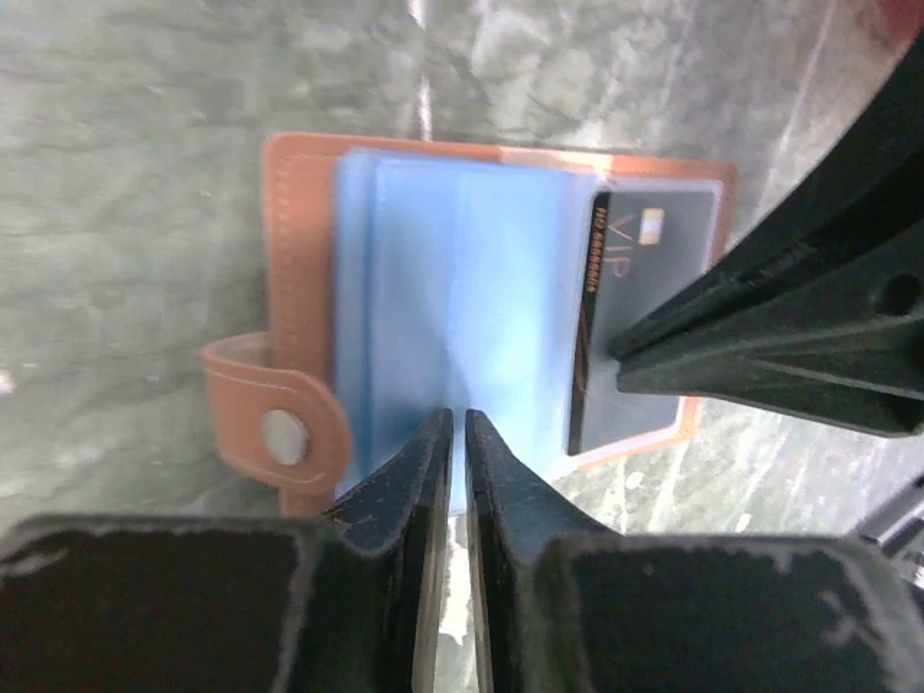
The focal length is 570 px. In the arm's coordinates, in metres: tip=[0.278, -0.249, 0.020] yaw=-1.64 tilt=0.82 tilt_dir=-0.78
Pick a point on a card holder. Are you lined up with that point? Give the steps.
Card holder: pixel (459, 253)
Spot straight below the gripper: (440, 407)
Gap right in the picture ≈ -0.001 m
Gap up in the picture ≈ 0.044 m
Picture right, in the arm's axes = (cos(yaw), sin(yaw)) = (cos(-1.64), sin(-1.64)) = (-0.069, -0.998)
Picture up, in the arm's axes = (-sin(yaw), cos(yaw)) = (0.998, -0.069)
Move = gap right × picture right + gap up × picture up = -0.001 × (-0.069, -0.998) + 0.044 × (0.998, -0.069) = (0.044, -0.002) m
New position = tip + move = (0.278, -0.249) + (0.044, -0.002) = (0.322, -0.251) m
Length of the move = √(0.044² + (-0.002)²) = 0.044 m
Lined up (within 0.02 m)? 0.044 ≥ 0.02, so no
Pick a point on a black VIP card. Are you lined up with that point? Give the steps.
Black VIP card: pixel (650, 241)
Spot straight below the gripper: (440, 407)
Gap right in the picture ≈ 0.072 m
Gap up in the picture ≈ 0.042 m
Picture right, in the arm's axes = (cos(yaw), sin(yaw)) = (cos(-1.64), sin(-1.64)) = (-0.069, -0.998)
Picture up, in the arm's axes = (-sin(yaw), cos(yaw)) = (0.998, -0.069)
Move = gap right × picture right + gap up × picture up = 0.072 × (-0.069, -0.998) + 0.042 × (0.998, -0.069) = (0.037, -0.075) m
New position = tip + move = (0.278, -0.249) + (0.037, -0.075) = (0.315, -0.324) m
Length of the move = √(0.037² + (-0.075)²) = 0.084 m
Lined up (within 0.02 m)? 0.084 ≥ 0.02, so no
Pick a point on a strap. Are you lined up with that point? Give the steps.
Strap: pixel (280, 422)
Spot straight below the gripper: (440, 407)
Gap right in the picture ≈ -0.049 m
Gap up in the picture ≈ 0.015 m (measured in the arm's xy plane; from this camera angle, the point appears below the landing spot)
Picture right, in the arm's axes = (cos(yaw), sin(yaw)) = (cos(-1.64), sin(-1.64)) = (-0.069, -0.998)
Picture up, in the arm's axes = (-sin(yaw), cos(yaw)) = (0.998, -0.069)
Move = gap right × picture right + gap up × picture up = -0.049 × (-0.069, -0.998) + 0.015 × (0.998, -0.069) = (0.018, 0.048) m
New position = tip + move = (0.278, -0.249) + (0.018, 0.048) = (0.296, -0.201) m
Length of the move = √(0.018² + 0.048²) = 0.051 m
Lined up (within 0.02 m)? 0.051 ≥ 0.02, so no
